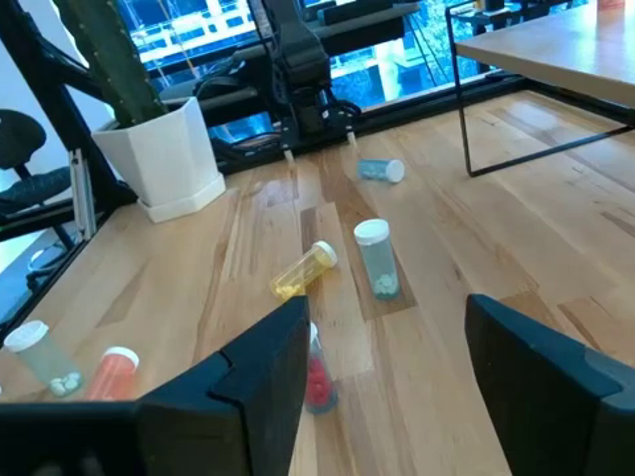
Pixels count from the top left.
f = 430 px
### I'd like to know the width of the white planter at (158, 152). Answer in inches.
Around 4.9 in

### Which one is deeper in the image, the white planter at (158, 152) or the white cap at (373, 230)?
The white planter

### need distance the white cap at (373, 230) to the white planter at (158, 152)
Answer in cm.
Around 37.3 cm

